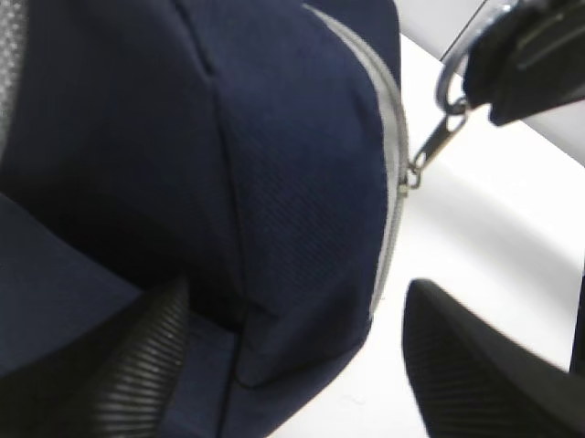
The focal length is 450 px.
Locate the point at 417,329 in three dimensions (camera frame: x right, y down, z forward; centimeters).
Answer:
(3.0, 3.1, 11.0)

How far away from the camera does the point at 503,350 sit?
0.083 m

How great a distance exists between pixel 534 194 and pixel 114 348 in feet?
1.960

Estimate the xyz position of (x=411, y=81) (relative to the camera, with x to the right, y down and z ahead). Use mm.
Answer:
(168, -172, 634)

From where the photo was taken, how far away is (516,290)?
44.7cm

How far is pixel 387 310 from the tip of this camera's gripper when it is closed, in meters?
0.270

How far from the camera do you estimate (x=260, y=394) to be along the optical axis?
134 millimetres

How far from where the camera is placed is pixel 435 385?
0.099 meters

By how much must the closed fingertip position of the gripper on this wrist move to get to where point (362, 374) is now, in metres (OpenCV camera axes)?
(0.049, 0.092, 0.208)

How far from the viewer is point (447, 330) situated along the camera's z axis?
9.3 cm

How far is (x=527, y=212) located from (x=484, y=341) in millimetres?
518

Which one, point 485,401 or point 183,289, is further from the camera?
point 183,289

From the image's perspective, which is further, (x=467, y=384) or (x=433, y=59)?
(x=433, y=59)

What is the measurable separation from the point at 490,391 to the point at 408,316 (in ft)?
0.138

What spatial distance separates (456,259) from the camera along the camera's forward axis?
0.444m

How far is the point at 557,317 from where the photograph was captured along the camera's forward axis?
444mm

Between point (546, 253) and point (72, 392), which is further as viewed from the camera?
point (546, 253)

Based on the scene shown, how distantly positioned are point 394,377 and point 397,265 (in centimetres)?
10.5

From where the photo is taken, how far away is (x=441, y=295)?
108 millimetres

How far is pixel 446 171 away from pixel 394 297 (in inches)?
8.39

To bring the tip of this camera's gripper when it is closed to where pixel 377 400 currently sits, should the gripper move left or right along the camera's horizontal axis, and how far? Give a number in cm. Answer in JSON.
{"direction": "right", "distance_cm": 5.8}

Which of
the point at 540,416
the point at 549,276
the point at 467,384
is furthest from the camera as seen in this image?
the point at 549,276

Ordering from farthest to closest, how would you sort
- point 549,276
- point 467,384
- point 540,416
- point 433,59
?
point 433,59, point 549,276, point 467,384, point 540,416

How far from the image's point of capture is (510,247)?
48.7 centimetres

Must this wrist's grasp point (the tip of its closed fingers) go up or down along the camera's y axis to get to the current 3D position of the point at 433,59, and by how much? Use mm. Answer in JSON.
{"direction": "up", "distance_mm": 256}

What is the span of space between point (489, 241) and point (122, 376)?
469 millimetres

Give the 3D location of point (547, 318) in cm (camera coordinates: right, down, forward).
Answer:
(24.6, 11.1, 43.8)
